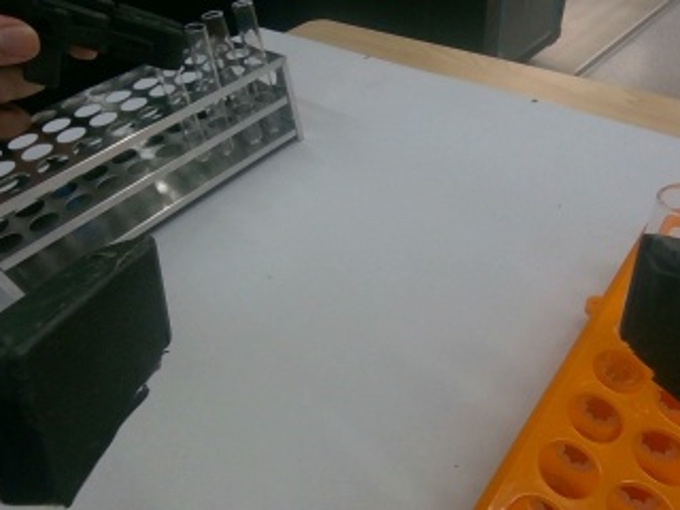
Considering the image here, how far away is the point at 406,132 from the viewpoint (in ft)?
1.287

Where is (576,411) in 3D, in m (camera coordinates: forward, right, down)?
(0.161, 0.085, 0.056)

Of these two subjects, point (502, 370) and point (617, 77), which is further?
point (617, 77)

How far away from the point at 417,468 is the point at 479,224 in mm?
163

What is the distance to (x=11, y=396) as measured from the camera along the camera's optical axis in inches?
2.17

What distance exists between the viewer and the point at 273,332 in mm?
265

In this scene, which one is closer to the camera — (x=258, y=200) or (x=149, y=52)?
(x=149, y=52)

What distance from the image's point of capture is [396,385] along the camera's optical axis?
23.0cm

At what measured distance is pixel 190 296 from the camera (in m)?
0.294

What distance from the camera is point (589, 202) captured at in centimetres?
30.2

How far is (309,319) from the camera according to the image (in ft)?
0.877

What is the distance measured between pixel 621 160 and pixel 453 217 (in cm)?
13.7

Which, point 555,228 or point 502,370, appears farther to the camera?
point 555,228

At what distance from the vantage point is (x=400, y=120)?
408 mm

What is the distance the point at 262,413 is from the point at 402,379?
7.2cm

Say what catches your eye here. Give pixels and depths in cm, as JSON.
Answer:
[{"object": "orange rack", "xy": [642, 436], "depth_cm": 15.3}]

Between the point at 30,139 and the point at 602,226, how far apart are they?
375 millimetres

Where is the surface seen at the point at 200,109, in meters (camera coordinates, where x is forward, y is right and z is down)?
(0.325, -0.096, -0.101)
